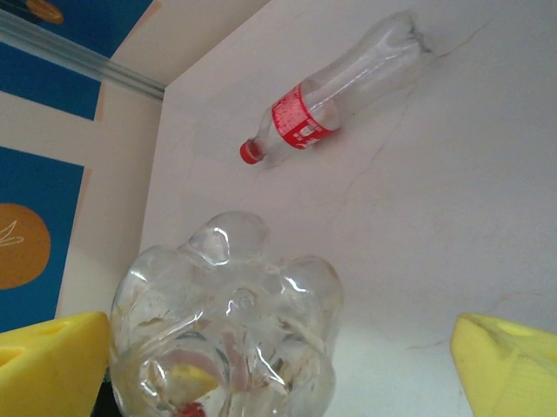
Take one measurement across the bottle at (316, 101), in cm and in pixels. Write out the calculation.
Actual span ≈ 23.6 cm
Edge pixels: (240, 148), (422, 36)
Span in pixels = √((422 - 240)² + (148 - 36)²) = 214 px
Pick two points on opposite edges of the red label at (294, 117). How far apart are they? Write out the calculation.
Actual span ≈ 5.8 cm
Edge pixels: (282, 98), (313, 144)
Span in pixels = √((313 - 282)² + (144 - 98)²) = 55 px
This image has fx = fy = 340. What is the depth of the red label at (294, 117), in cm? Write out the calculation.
Depth = focal length × actual span / span in pixels = 340 × 5.8 / 55 = 35.9 cm
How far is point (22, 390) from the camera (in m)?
0.064
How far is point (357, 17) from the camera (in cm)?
39.3
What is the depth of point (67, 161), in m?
0.724
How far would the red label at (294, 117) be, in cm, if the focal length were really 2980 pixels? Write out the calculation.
Depth = focal length × actual span / span in pixels = 2980 × 5.8 / 55 = 314.3 cm
